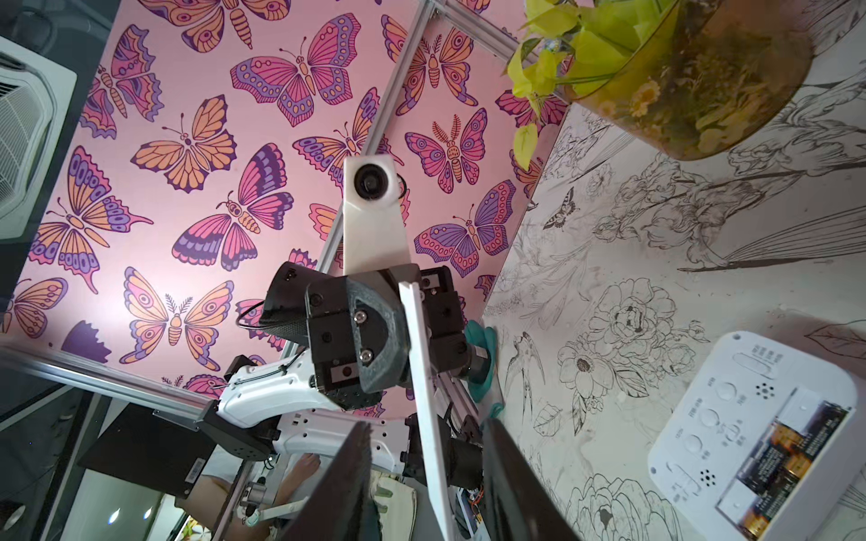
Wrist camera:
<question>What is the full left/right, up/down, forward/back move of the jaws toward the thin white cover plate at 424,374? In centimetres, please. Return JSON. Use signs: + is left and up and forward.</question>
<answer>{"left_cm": 0.1, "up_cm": 0.2, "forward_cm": 2.3}</answer>
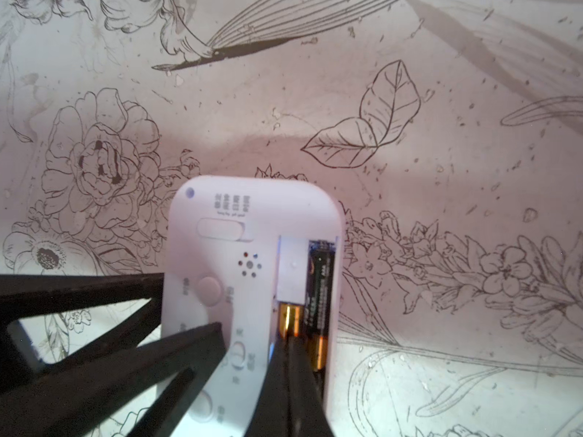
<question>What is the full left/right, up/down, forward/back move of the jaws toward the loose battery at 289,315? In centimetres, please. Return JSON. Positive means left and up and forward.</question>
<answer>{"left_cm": 0.0, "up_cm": 1.2, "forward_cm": 0.6}</answer>
